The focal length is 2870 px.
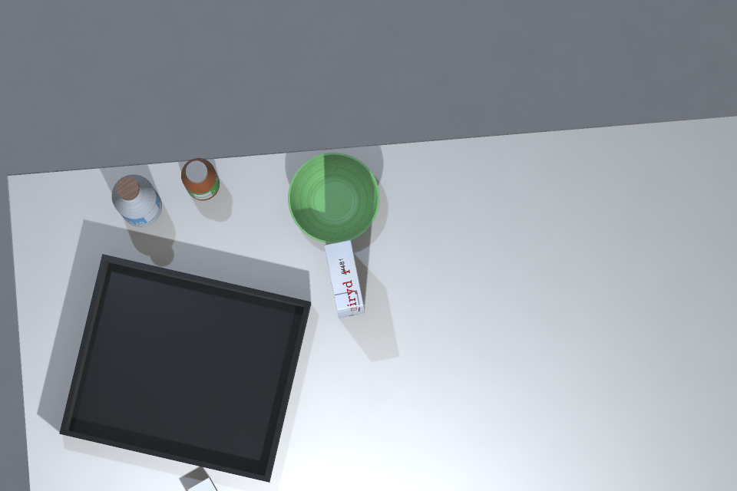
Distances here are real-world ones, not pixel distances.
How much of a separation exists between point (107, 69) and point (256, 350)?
1.099 metres

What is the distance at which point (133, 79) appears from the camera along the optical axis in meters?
5.051

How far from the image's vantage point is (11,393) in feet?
16.399

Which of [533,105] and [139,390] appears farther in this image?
[533,105]

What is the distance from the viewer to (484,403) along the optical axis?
4096 mm

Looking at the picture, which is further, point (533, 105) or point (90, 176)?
point (533, 105)

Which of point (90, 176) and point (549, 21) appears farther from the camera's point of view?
point (549, 21)

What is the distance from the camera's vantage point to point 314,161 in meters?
4.095

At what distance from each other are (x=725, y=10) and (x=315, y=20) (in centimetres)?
72.2

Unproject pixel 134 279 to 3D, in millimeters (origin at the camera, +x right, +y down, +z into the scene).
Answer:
(-334, 49, 4111)

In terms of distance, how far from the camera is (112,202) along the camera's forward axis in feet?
13.531

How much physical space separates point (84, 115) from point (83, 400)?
1.055m

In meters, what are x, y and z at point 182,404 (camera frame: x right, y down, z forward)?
(-0.265, 0.227, 4.093)

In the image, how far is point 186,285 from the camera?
4110 mm

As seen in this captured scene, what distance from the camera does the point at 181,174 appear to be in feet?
13.200

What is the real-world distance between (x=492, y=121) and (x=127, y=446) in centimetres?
124.7

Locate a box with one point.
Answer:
(344, 278)

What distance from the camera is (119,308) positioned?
4107 mm
